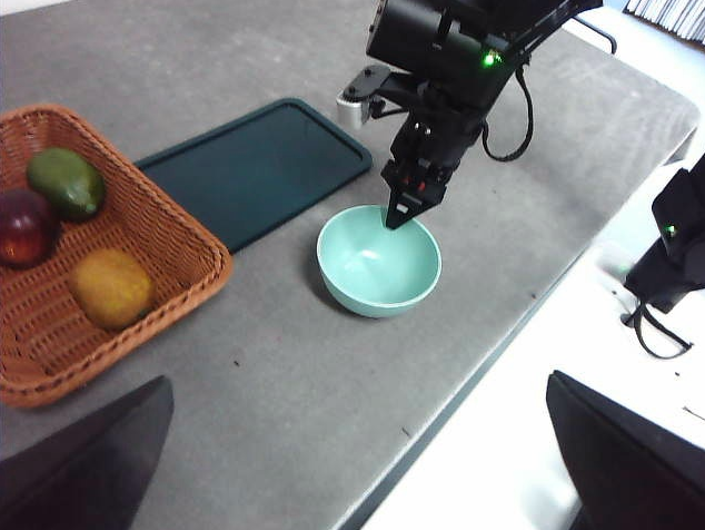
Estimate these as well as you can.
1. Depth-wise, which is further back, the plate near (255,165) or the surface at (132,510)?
The more distant is the plate near (255,165).
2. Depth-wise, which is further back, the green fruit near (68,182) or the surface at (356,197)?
The more distant is the surface at (356,197).
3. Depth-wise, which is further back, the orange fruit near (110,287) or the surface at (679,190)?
The more distant is the surface at (679,190).
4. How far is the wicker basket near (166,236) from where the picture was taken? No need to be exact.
467 mm, roughly.
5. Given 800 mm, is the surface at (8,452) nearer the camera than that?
yep
